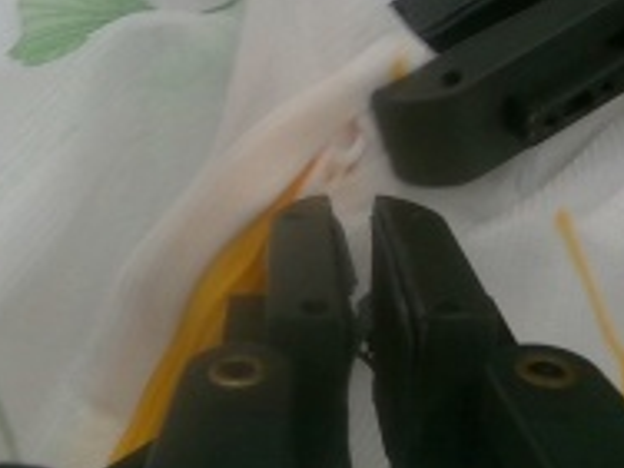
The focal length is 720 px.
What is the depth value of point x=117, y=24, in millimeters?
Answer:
167 mm
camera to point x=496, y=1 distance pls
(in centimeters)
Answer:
12.9 cm
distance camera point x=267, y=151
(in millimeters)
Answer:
112 mm
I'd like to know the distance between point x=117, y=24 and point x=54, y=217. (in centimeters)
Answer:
5.3 cm
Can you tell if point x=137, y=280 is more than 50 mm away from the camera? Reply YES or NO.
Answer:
YES
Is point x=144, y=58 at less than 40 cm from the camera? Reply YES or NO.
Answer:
YES
